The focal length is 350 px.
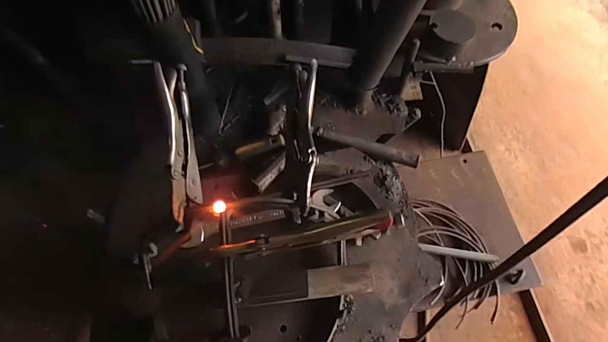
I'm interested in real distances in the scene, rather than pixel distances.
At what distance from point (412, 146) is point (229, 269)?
113.5cm

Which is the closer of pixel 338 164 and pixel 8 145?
pixel 338 164

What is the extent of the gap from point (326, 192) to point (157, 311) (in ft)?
0.818

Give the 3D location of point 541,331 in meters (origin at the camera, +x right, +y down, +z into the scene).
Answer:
(0.739, 0.500, 1.105)

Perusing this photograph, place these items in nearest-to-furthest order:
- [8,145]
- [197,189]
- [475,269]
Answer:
[197,189], [475,269], [8,145]

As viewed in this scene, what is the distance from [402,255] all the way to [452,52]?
12.65 inches

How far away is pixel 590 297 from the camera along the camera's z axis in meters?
1.192

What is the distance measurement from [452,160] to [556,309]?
0.749 meters

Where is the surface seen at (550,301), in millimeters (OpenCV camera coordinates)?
(810, 431, 1167)

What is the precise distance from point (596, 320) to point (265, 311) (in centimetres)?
128.7

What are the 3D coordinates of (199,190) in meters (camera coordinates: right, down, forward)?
(-0.115, 0.021, 0.387)

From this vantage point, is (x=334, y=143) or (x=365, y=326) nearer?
(x=365, y=326)

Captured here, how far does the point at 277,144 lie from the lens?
0.522m

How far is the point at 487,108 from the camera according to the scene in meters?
1.450

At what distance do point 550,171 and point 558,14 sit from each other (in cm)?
89.6

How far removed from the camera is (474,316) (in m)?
1.156

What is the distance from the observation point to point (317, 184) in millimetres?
483

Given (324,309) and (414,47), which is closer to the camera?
(324,309)

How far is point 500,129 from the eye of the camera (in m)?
1.401

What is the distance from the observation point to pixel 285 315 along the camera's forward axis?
1.381 ft

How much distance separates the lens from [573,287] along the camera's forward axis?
47.29 inches

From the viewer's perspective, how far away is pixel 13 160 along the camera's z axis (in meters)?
1.317

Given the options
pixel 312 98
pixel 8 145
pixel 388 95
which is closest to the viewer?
pixel 312 98
